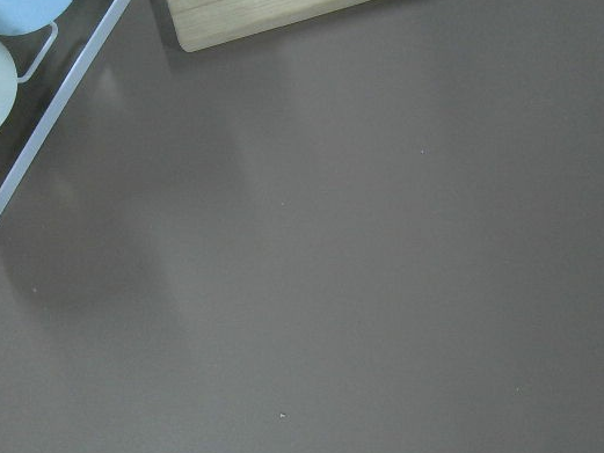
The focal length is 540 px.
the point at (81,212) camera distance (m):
0.369
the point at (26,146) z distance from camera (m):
0.360
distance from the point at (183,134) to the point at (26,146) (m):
0.100
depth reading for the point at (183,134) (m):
0.367
